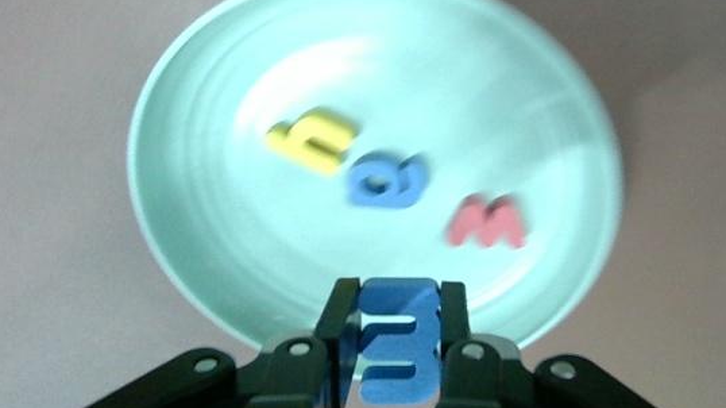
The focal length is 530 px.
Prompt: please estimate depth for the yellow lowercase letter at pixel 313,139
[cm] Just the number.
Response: 22.1

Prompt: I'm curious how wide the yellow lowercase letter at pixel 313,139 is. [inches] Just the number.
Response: 1.1

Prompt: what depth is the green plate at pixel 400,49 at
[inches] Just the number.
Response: 8.0

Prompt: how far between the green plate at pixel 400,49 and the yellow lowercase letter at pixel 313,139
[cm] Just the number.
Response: 5.5

